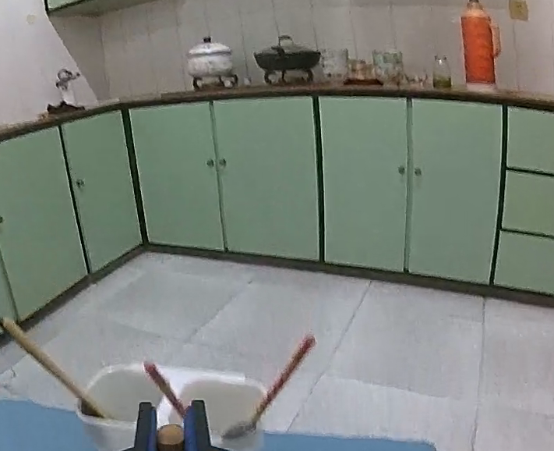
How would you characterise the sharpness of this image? The image is somewhat soft and grainy, with little fine detail visible.
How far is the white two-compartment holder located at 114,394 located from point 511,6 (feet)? 7.5
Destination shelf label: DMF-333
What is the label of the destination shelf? DMF-333
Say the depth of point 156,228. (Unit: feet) 7.7
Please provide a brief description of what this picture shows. The picture shows a white two-part container holding stick-like utensils on a blue surface, with a pale floor, green cabinets and a counter bearing pots, glassware and an orange flask beyond it.
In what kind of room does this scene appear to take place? A kitchen
